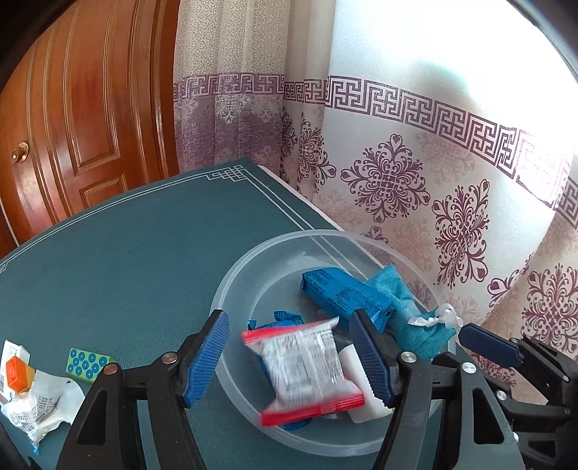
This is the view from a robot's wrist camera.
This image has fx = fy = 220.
Where along the depth axis is the point at (268, 268), counting from the camera? Answer: 22.9 cm
Which is further off, the point at (202, 359) or the point at (362, 257)? Answer: The point at (362, 257)
Which one's nearer, the point at (134, 294) or the point at (409, 374)? Answer: The point at (409, 374)
Now find how far the point at (340, 356) is from the point at (409, 374). Answer: 8.1 cm
